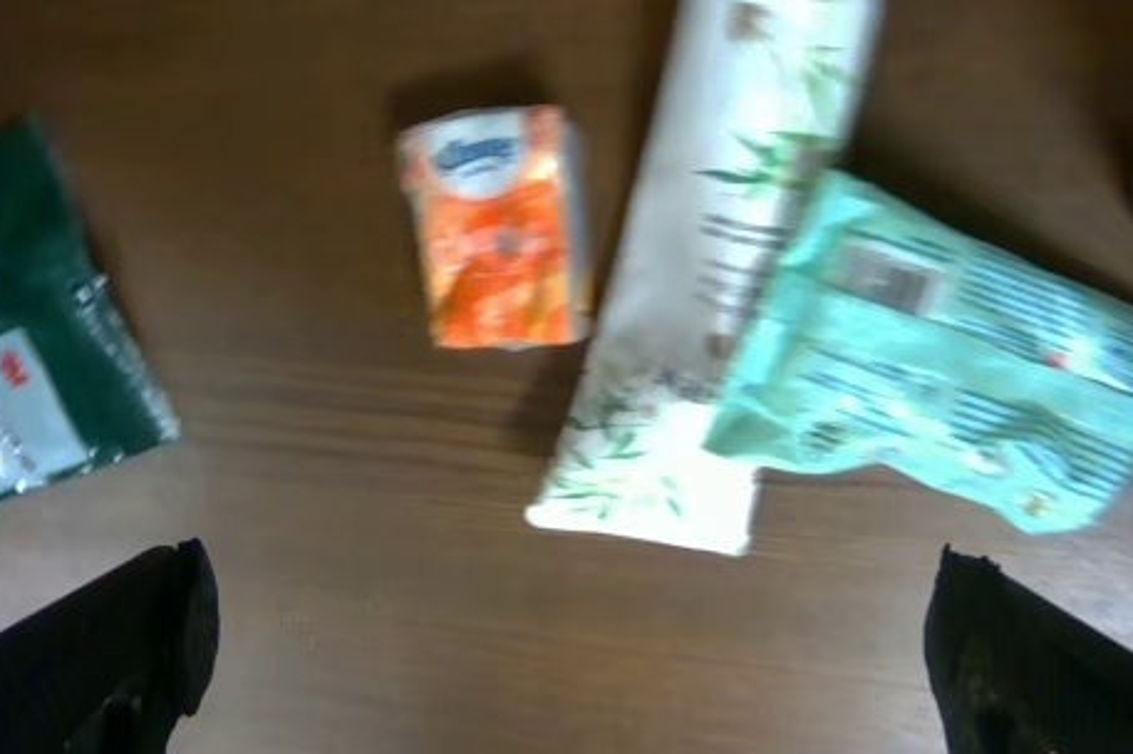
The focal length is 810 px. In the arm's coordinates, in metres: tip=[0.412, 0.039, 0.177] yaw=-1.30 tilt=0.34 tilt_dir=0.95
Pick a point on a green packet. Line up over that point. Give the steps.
Green packet: at (935, 360)
Spot straight below the gripper: (664, 340)
Offset right in the image ≈ 0.071 m
Offset up in the image ≈ 0.002 m
Image right, in the arm's axes = (cos(yaw), sin(yaw)) = (cos(-1.30), sin(-1.30)) = (0.267, -0.964)
Image up, in the arm's axes = (-sin(yaw), cos(yaw)) = (0.964, 0.267)
Move = offset right × image right + offset up × image up = 0.071 × (0.267, -0.964) + 0.002 × (0.964, 0.267) = (0.021, -0.068) m
New position = tip + move = (0.412, 0.039) + (0.021, -0.068) = (0.433, -0.029) m
Length of the move = √(0.021² + (-0.068)²) = 0.071 m
Lined up to begin with (within 0.02 m)? 0.071 ≥ 0.02, so no
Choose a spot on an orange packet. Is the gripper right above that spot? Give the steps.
Orange packet: at (489, 159)
Spot straight below the gripper: (664, 340)
Offset right in the image ≈ -0.056 m
Offset up in the image ≈ 0.053 m
Image right, in the arm's axes = (cos(yaw), sin(yaw)) = (cos(-1.30), sin(-1.30)) = (0.267, -0.964)
Image up, in the arm's axes = (-sin(yaw), cos(yaw)) = (0.964, 0.267)
Move = offset right × image right + offset up × image up = -0.056 × (0.267, -0.964) + 0.053 × (0.964, 0.267) = (0.036, 0.068) m
New position = tip + move = (0.412, 0.039) + (0.036, 0.068) = (0.448, 0.107) m
Length of the move = √(0.036² + 0.068²) = 0.077 m
Lined up (within 0.02 m)? 0.077 ≥ 0.02, so no
